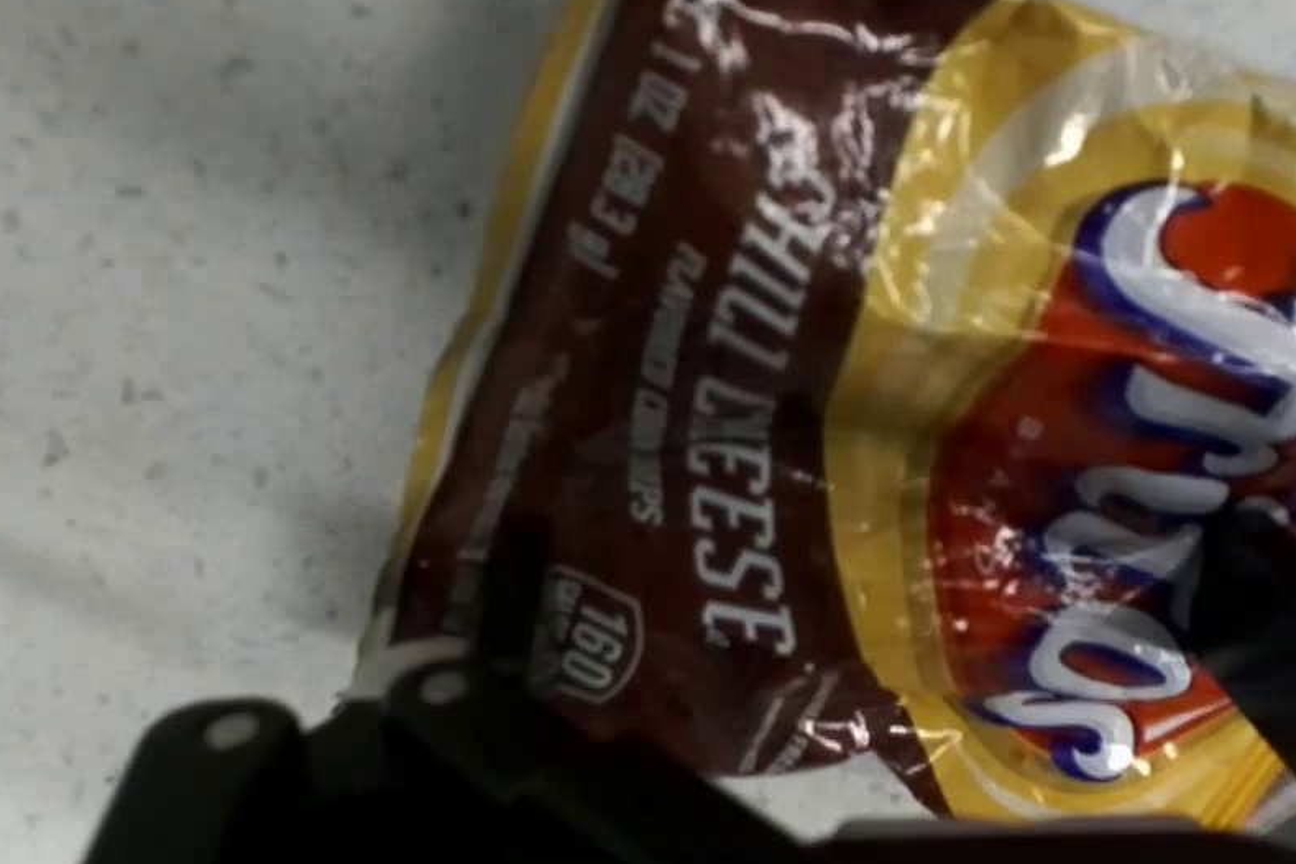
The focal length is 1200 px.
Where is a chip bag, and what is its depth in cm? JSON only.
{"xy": [973, 289], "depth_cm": 13.5}
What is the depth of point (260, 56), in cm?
14.0
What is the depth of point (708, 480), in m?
0.145
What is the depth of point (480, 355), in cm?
14.1
